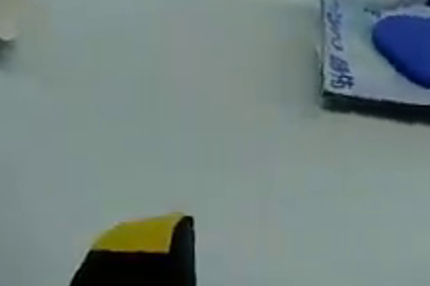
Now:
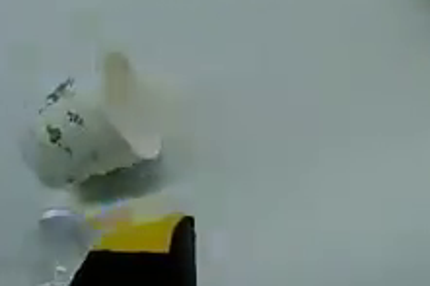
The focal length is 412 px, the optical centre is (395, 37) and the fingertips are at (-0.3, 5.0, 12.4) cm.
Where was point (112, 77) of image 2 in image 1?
out of view
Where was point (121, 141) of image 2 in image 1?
out of view
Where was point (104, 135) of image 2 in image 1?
out of view
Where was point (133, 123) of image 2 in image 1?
[1, 4]
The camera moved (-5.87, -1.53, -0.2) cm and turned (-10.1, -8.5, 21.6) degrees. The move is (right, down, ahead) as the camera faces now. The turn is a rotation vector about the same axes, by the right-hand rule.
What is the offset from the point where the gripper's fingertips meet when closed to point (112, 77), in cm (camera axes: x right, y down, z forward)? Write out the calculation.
Same point in image 1: out of view, so can't triangulate
Depth ≈ 19.2 cm
Right of the camera ≈ -16.0 cm
Down from the camera ≈ 2.2 cm
Offset = (right, down, depth) − fingertips = (-16.0, 2.2, 19.2) − (-0.3, 5.0, 12.4) = (-15.7, -2.8, 6.8) cm
Between the fingers? no
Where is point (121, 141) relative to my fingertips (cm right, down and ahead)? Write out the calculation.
Same point in image 1: out of view, so can't triangulate
Depth ≈ 17.7 cm
Right of the camera ≈ -14.4 cm
Down from the camera ≈ 5.4 cm
Offset = (right, down, depth) − fingertips = (-14.4, 5.4, 17.7) − (-0.3, 5.0, 12.4) = (-14.1, 0.4, 5.3) cm
Between the fingers? no
